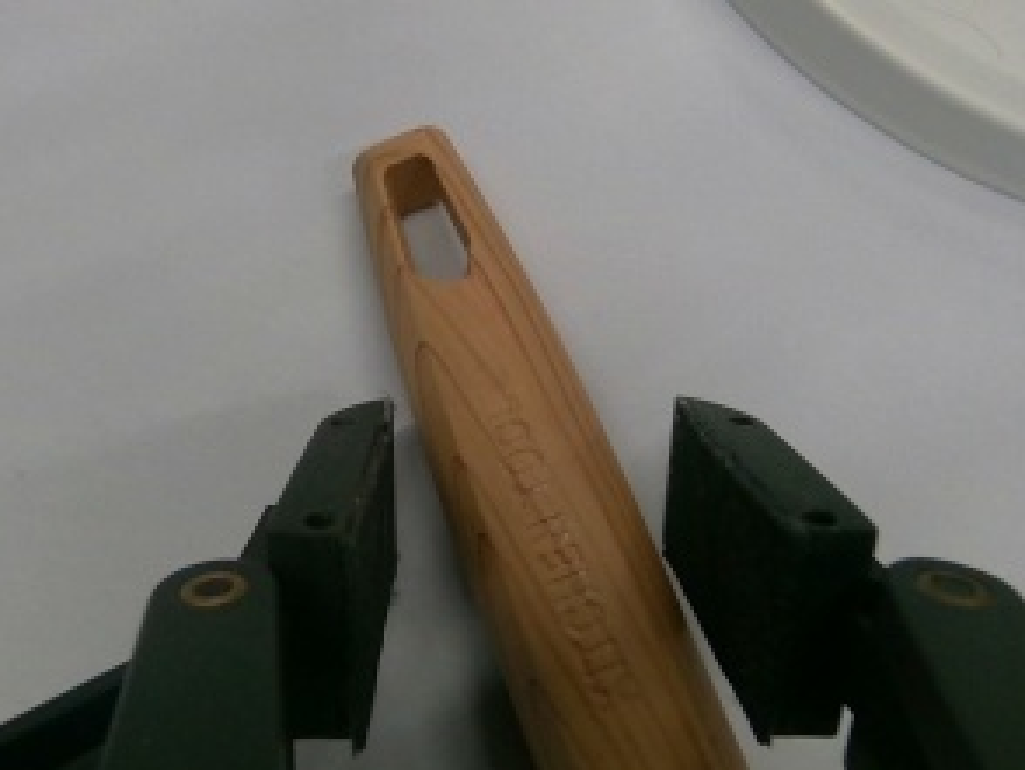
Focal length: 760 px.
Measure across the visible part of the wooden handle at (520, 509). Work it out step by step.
Physical size: about 2.0 cm
Opposite edges: (459, 535), (620, 468)
Size in the image = sqrt((620 - 459)^2 + (535 - 468)^2) = 174 px
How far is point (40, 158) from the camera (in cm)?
12.1
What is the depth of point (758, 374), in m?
0.120
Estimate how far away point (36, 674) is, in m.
0.100
